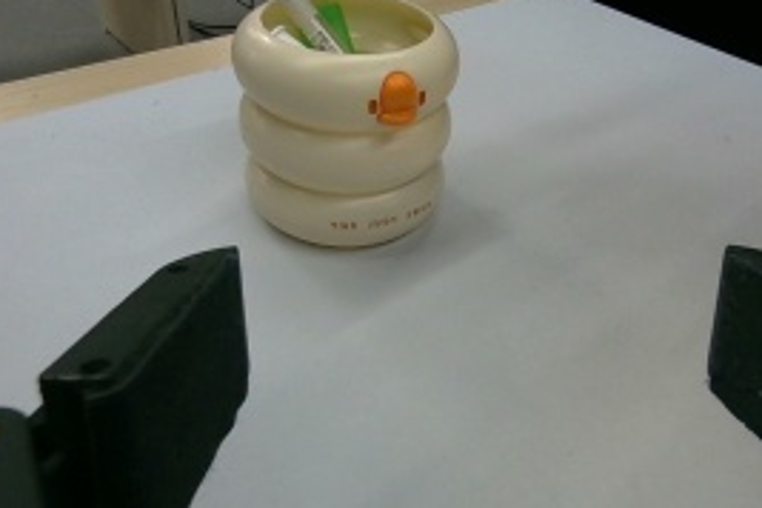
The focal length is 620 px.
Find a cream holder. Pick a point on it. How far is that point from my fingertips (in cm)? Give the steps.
Where the fingertips would meet: pixel (487, 273), depth ≈ 11.2 cm
Cream holder: pixel (343, 115), depth ≈ 25.1 cm
Ahead = object depth − fingertip depth = 25.1 − 11.2 = 13.9 cm
Right of the fingertips ≈ -4.5 cm
Down from the fingertips ≈ -5.6 cm
Straight-line distance = √(ahead² + right² + down²) = √(13.9² + (-4.5)² + (-5.6)²) = 15.6 cm
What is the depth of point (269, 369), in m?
0.244
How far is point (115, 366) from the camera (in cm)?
6.6
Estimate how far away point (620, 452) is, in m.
0.230
